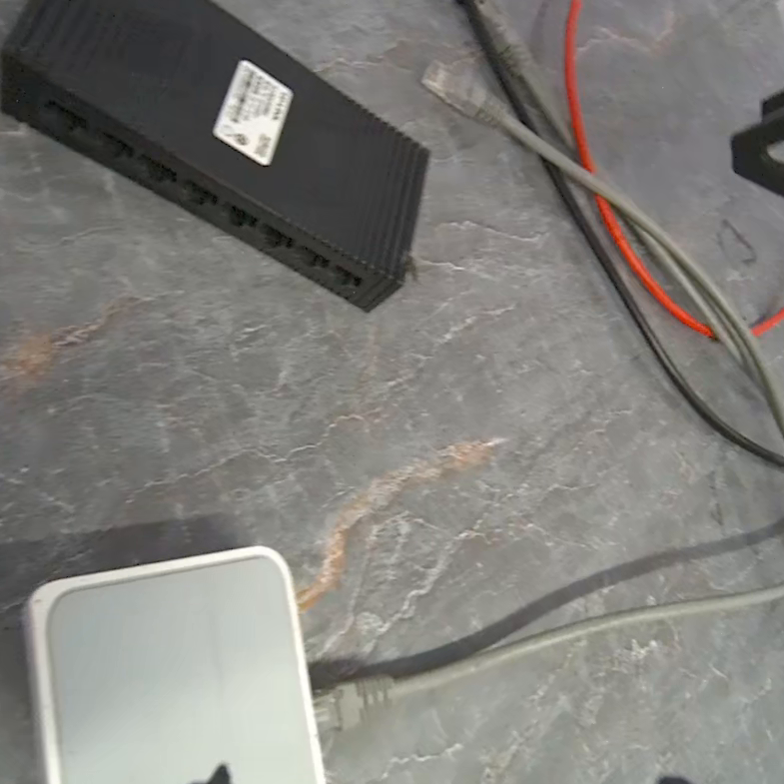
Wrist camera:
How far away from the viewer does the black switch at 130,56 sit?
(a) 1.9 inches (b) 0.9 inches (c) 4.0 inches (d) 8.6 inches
d
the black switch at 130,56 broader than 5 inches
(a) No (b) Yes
a
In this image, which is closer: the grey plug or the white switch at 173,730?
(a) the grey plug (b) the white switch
b
